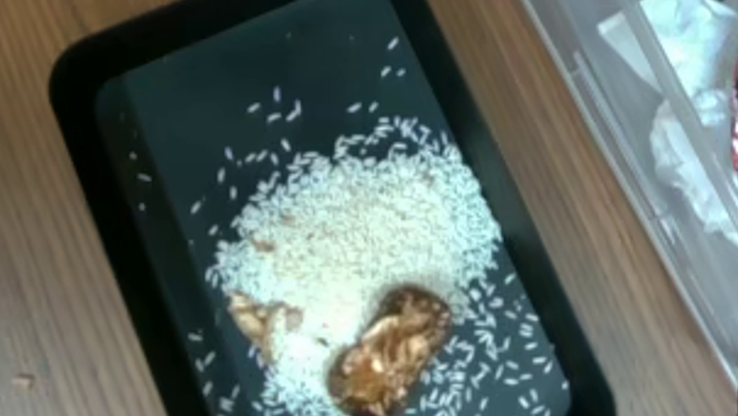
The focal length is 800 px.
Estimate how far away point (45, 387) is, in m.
0.386
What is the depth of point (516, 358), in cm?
39.2
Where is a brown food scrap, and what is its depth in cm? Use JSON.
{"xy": [375, 373], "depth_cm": 38.0}
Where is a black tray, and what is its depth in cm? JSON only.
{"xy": [304, 28], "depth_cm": 42.3}
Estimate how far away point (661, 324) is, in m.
0.399
